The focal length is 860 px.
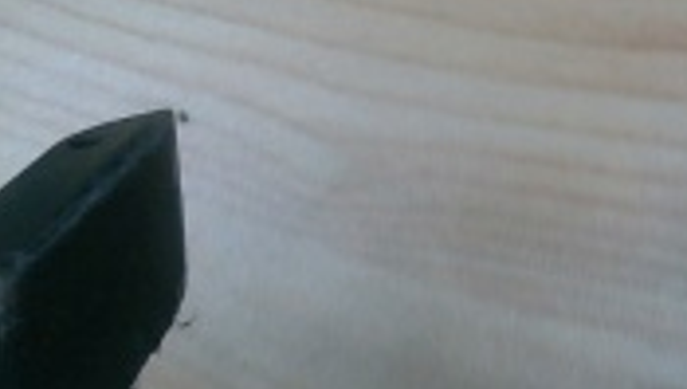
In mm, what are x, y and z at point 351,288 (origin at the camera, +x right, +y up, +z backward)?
(2, -14, -132)

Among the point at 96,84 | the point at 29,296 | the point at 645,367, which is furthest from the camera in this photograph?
the point at 96,84

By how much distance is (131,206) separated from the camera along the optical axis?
0.086 meters

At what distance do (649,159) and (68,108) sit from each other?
3.92 inches

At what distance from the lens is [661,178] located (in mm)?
138

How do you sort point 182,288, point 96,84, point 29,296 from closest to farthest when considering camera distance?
point 29,296 → point 182,288 → point 96,84

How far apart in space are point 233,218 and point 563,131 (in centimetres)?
5.7

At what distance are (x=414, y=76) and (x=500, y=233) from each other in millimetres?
34

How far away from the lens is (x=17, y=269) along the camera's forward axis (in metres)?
0.068

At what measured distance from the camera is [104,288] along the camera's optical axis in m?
0.082

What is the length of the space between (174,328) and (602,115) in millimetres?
78

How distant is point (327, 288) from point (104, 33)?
6.6cm

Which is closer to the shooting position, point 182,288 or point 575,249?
point 182,288

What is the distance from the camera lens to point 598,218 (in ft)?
0.443

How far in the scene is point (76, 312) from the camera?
0.077 m

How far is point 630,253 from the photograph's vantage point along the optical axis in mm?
132

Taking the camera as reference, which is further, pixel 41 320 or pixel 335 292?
pixel 335 292

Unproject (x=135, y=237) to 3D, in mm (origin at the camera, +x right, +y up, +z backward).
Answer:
(-20, -4, -87)

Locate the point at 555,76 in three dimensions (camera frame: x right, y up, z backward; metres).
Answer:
(0.038, 0.021, -0.149)

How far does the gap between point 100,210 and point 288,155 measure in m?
0.067

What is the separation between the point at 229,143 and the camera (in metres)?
0.146

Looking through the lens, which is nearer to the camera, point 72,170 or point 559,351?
point 72,170

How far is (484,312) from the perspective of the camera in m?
0.129
